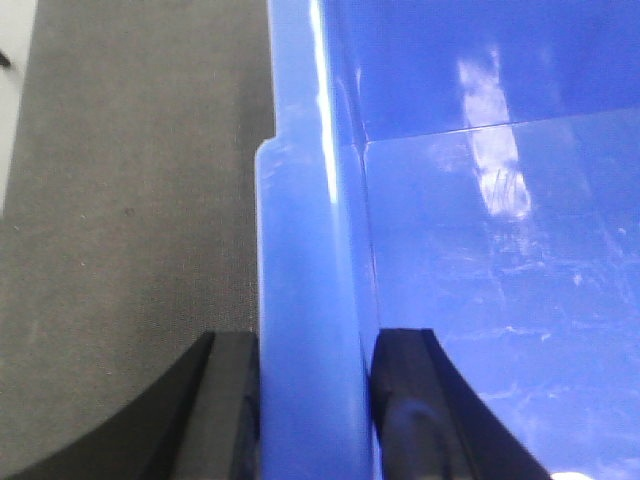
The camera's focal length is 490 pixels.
- Is the spot at [377, 110] at less than 130 millimeters from the camera?
[A] Yes
[B] No
- [B]
- The spot at [333, 197] is how far from the spot at [377, 110]?
[A] 687 millimeters
[B] 1301 millimeters
[C] 363 millimeters
[D] 191 millimeters
- [D]
- What's the camera's distance to the spot at [536, 272]?
[A] 150 millimeters
[B] 277 millimeters
- [B]
- Which one is deeper in the image, the spot at [101, 38] or the spot at [517, 97]?
[A] the spot at [101, 38]
[B] the spot at [517, 97]
- [A]
- Which one is more distant from the lens: the spot at [159, 386] or the spot at [442, 229]?
[A] the spot at [442, 229]
[B] the spot at [159, 386]
- [A]
- Please report the distance between the lens and the spot at [333, 197].
[A] 120 millimeters
[B] 61 millimeters
[C] 235 millimeters
- [A]
